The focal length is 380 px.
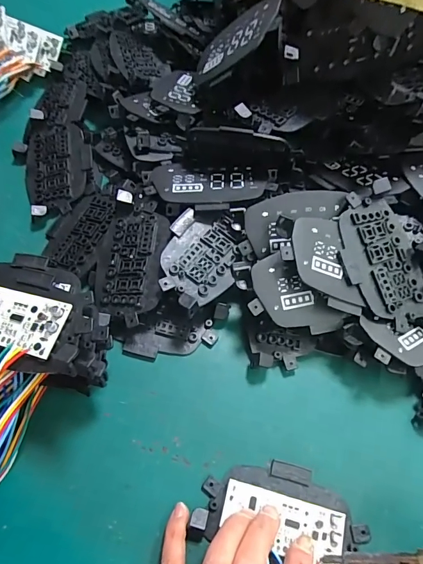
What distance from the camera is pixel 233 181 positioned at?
1.126ft

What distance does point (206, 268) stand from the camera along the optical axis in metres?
0.310

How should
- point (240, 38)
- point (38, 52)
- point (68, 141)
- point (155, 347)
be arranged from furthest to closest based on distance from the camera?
point (38, 52) > point (68, 141) > point (240, 38) > point (155, 347)

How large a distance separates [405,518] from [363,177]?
0.892 feet

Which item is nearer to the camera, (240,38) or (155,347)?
(155,347)

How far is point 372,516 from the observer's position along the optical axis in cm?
25.4

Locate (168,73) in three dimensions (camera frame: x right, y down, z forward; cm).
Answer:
(-4.8, -23.1, 43.8)

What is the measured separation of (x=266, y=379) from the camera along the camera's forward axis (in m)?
0.301

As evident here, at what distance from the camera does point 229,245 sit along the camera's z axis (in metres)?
0.323

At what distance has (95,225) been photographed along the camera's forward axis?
1.141 feet

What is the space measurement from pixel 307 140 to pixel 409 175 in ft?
0.314

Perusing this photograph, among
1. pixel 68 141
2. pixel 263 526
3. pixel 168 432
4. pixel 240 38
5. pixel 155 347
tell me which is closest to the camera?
pixel 263 526

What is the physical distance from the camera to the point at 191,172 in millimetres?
352

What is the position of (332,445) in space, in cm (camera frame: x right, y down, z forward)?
(9.1, 12.3, 27.7)

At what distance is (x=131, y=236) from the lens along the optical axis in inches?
12.87

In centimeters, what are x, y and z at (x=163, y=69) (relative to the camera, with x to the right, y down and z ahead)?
(-5.5, -23.6, 43.9)

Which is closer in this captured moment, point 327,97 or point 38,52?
point 327,97

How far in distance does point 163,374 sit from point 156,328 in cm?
3.9

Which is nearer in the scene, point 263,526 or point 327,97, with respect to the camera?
point 263,526

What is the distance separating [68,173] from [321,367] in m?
0.302

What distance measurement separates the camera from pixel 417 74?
33.3 centimetres

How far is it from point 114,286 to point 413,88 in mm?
282

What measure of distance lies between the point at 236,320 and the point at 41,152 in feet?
0.867
